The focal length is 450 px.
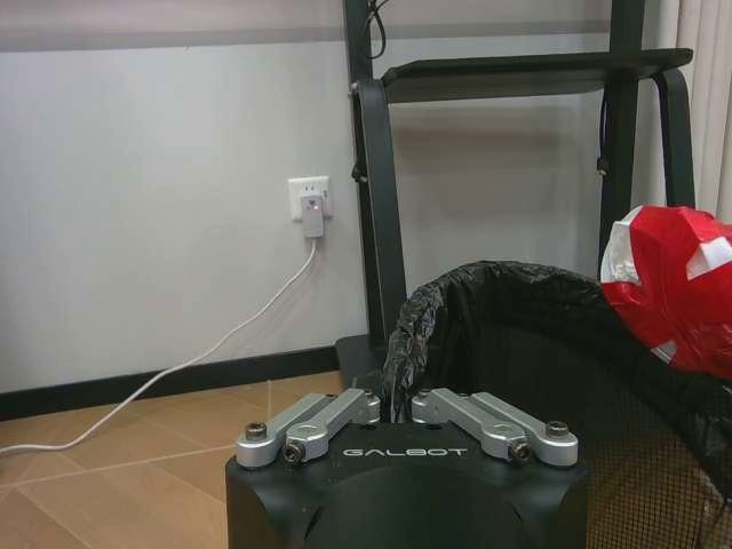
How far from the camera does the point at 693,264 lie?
17.2 centimetres

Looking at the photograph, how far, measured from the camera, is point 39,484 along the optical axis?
71.4 cm

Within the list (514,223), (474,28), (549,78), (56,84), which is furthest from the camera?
(514,223)

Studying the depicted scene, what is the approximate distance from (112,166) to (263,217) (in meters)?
0.296

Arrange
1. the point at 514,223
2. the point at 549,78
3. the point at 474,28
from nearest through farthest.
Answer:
the point at 549,78 < the point at 474,28 < the point at 514,223

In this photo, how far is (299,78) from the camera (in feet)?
2.878

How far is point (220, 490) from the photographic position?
67.3 cm

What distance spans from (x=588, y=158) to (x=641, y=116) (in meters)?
0.136

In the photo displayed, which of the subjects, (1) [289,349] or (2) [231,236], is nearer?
(2) [231,236]

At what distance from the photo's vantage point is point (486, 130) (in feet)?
3.200

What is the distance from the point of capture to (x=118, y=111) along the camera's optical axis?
830mm

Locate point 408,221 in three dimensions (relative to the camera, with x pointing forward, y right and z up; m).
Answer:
(0.991, 0.089, 0.133)

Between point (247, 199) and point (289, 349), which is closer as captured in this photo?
point (247, 199)

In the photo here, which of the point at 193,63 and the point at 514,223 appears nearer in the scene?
the point at 193,63

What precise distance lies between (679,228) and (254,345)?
91.0 centimetres

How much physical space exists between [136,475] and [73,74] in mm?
708

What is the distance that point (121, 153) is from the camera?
2.782 feet

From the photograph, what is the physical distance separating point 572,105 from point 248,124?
70.7cm

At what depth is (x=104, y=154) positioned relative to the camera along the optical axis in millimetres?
842

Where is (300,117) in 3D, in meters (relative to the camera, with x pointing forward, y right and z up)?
(0.895, -0.136, 0.329)

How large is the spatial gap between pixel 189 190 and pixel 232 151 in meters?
0.116

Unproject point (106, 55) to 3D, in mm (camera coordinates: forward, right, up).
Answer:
(804, -472, 410)

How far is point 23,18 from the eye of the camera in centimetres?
76.8
